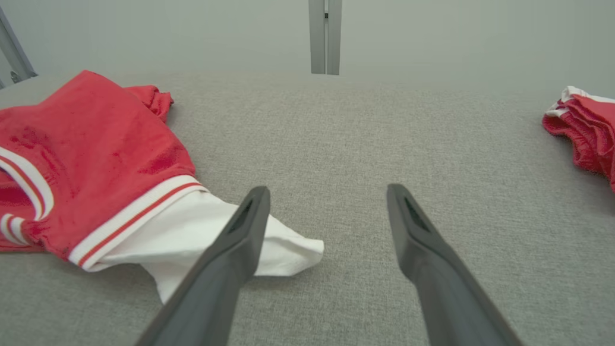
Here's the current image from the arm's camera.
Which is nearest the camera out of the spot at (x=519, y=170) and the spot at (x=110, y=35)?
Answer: spot at (x=519, y=170)
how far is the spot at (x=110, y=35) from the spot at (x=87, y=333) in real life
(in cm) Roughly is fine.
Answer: 96
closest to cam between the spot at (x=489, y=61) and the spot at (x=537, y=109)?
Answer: spot at (x=537, y=109)
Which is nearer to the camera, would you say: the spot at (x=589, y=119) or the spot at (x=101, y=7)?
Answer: spot at (x=589, y=119)
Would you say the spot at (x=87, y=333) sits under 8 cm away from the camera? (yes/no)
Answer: no
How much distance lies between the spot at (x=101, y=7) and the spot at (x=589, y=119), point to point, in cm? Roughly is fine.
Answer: 108
